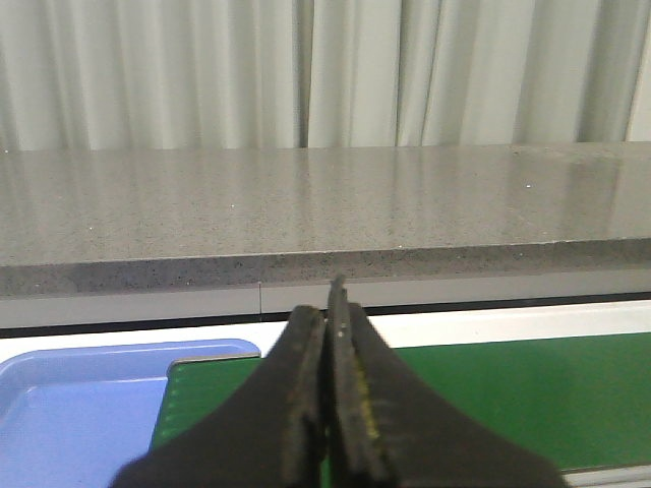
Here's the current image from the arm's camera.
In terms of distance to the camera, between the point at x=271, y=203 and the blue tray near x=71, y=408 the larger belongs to the point at x=271, y=203.
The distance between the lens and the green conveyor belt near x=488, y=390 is 16.2 inches.
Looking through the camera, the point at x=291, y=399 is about 2.9 inches away.
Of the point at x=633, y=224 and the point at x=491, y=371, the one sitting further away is the point at x=633, y=224.
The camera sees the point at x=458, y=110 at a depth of 43.9 inches.
